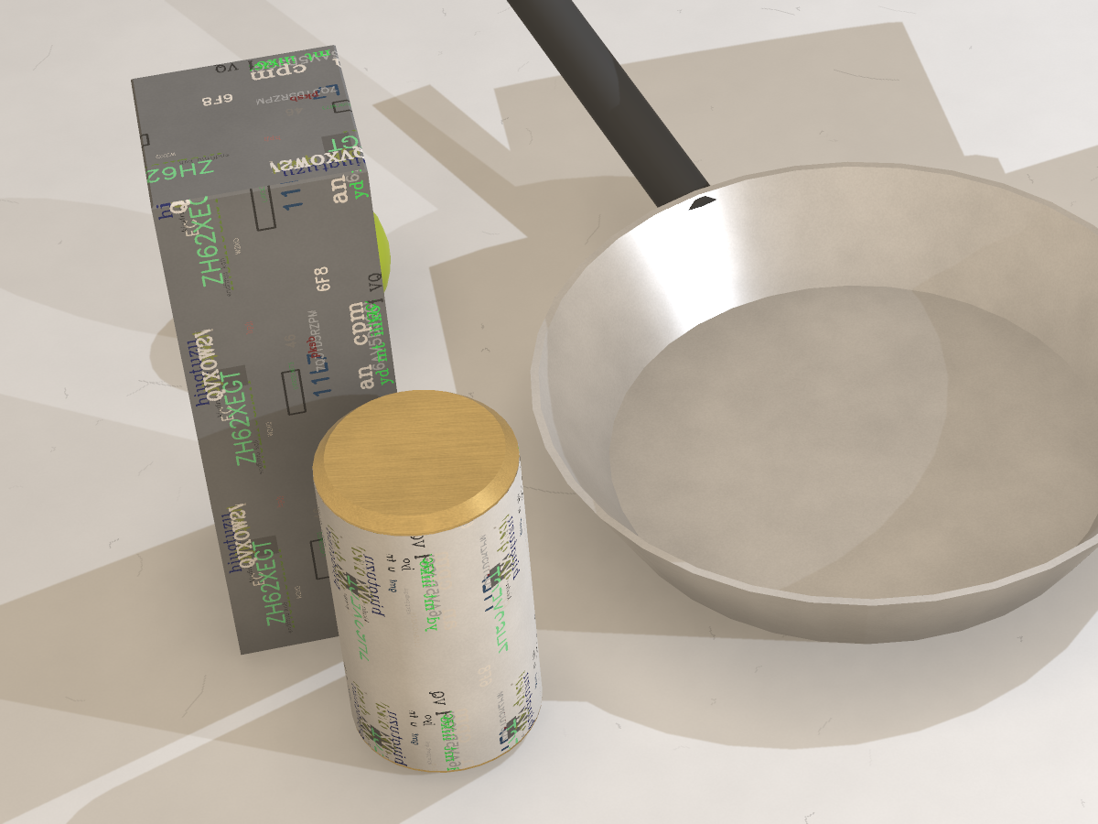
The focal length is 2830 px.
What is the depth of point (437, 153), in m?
1.210
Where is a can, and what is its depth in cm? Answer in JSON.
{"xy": [431, 578], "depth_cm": 88.8}
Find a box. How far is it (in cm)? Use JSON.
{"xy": [267, 308], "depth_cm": 90.0}
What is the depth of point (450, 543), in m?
0.880
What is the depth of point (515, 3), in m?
1.183
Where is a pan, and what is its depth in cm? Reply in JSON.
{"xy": [824, 380], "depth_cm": 108.3}
